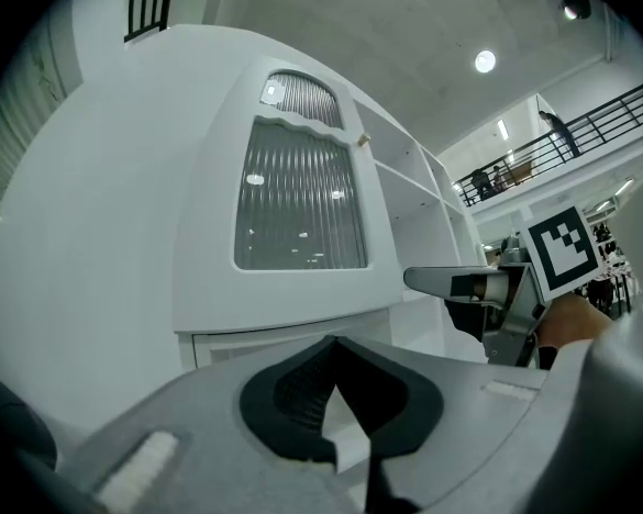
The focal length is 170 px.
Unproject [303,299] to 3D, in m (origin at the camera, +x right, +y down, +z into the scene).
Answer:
(-0.020, 0.047, 0.179)

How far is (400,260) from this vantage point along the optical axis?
65.7 centimetres

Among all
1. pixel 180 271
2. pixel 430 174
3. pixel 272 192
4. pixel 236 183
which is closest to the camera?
pixel 180 271

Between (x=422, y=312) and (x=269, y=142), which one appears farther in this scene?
(x=422, y=312)

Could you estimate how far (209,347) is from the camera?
13.7cm

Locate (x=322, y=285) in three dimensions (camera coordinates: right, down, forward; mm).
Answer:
(1, 33, 193)

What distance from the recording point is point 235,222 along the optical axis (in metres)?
0.168

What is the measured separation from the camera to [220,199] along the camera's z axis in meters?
0.163

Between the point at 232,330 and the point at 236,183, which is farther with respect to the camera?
the point at 236,183

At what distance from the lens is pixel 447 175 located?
69.0cm

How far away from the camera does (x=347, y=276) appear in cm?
21.2

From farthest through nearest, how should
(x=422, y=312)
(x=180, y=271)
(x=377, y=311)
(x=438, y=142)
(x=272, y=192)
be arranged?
(x=438, y=142) > (x=422, y=312) > (x=377, y=311) > (x=272, y=192) > (x=180, y=271)

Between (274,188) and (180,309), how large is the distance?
0.564ft

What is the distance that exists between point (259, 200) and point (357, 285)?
0.540ft

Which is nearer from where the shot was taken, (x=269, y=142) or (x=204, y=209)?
(x=204, y=209)

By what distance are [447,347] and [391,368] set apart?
100.2 centimetres

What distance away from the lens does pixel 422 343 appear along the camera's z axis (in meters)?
0.622

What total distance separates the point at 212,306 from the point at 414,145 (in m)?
0.859

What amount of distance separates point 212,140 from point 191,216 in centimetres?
11.4

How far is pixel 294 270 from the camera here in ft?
0.600

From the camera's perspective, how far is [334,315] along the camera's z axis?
0.190 metres

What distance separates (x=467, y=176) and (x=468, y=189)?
404 mm

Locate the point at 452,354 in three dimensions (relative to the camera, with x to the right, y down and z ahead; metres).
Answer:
(0.694, 0.525, 0.662)
